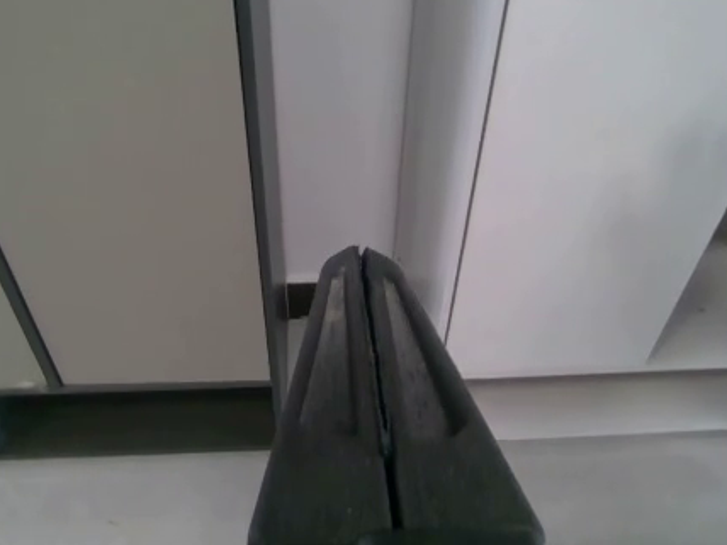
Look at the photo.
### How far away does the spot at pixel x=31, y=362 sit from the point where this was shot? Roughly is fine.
~55 cm

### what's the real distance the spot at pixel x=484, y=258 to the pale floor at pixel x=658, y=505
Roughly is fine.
~40 cm

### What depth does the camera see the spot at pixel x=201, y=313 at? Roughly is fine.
~54 cm

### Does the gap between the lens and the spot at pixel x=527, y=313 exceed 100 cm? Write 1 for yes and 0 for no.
0

